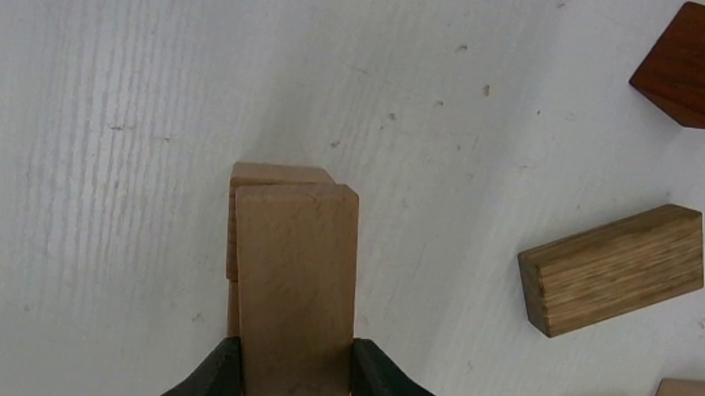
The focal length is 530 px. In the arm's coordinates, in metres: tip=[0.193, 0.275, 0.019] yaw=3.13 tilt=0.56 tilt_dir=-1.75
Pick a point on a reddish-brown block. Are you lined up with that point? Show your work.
Reddish-brown block: pixel (683, 67)
Where the gripper would land: (299, 336)
Offset right in the image ~ 0.126 m
Offset up in the image ~ 0.075 m
Image right, in the arm's axes = (cos(yaw), sin(yaw)) = (cos(3.13), sin(3.13)) = (-1.000, 0.012)
Image up, in the arm's axes = (-sin(yaw), cos(yaw)) = (-0.012, -1.000)
Move = offset right * image right + offset up * image up = 0.126 * (-1.000, 0.012) + 0.075 * (-0.012, -1.000) = (-0.127, -0.073) m
New position = tip + move = (0.193, 0.275) + (-0.127, -0.073) = (0.066, 0.202) m
Distance to move = sqrt((-0.127)**2 + (-0.073)**2) = 0.146 m
Lined up (within 0.02 m)? 0.146 >= 0.02, so no
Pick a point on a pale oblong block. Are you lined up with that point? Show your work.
Pale oblong block: pixel (294, 281)
Where the gripper would land: (299, 336)
Offset right in the image ~ -0.002 m
Offset up in the image ~ 0.021 m
Image right, in the arm's axes = (cos(yaw), sin(yaw)) = (cos(3.13), sin(3.13)) = (-1.000, 0.012)
Image up, in the arm's axes = (-sin(yaw), cos(yaw)) = (-0.012, -1.000)
Move = offset right * image right + offset up * image up = -0.002 * (-1.000, 0.012) + 0.021 * (-0.012, -1.000) = (0.002, -0.021) m
New position = tip + move = (0.193, 0.275) + (0.002, -0.021) = (0.195, 0.254) m
Distance to move = sqrt(0.002**2 + (-0.021)**2) = 0.021 m
Lined up (within 0.02 m)? 0.021 >= 0.02, so no
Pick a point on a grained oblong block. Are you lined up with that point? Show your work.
Grained oblong block: pixel (612, 270)
Where the gripper would land: (299, 336)
Offset right in the image ~ 0.110 m
Offset up in the image ~ 0.009 m
Image right, in the arm's axes = (cos(yaw), sin(yaw)) = (cos(3.13), sin(3.13)) = (-1.000, 0.012)
Image up, in the arm's axes = (-sin(yaw), cos(yaw)) = (-0.012, -1.000)
Move = offset right * image right + offset up * image up = 0.110 * (-1.000, 0.012) + 0.009 * (-0.012, -1.000) = (-0.110, -0.008) m
New position = tip + move = (0.193, 0.275) + (-0.110, -0.008) = (0.083, 0.267) m
Distance to move = sqrt((-0.110)**2 + (-0.008)**2) = 0.110 m
Lined up (within 0.02 m)? 0.110 >= 0.02, so no
